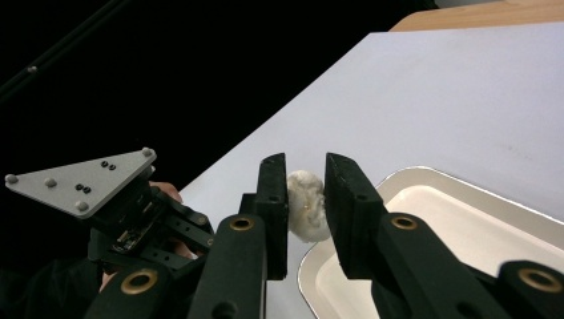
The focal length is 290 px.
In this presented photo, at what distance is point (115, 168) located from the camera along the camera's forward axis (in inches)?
7.39

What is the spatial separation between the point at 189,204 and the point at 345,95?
31.4 cm

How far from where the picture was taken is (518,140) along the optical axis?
0.235 metres

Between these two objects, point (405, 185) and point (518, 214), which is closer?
point (518, 214)

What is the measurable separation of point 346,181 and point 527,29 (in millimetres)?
383

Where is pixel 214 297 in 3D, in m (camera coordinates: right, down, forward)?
(-0.011, 0.024, 0.049)

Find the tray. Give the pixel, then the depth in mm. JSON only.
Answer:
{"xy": [424, 176], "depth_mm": 246}

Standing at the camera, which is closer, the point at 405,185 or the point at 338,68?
the point at 405,185

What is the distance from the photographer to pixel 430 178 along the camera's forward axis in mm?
243

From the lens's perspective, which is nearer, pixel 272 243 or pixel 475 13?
pixel 272 243

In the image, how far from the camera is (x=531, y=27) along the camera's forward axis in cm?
32.3

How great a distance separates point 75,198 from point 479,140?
0.314 m

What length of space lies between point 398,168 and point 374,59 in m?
0.271

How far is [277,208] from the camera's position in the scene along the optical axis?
76mm

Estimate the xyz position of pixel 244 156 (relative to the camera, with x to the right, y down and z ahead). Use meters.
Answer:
(-0.065, -0.005, 0.502)

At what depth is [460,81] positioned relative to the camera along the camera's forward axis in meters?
0.325

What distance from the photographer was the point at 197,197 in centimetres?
49.2

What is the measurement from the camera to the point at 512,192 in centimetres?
20.9
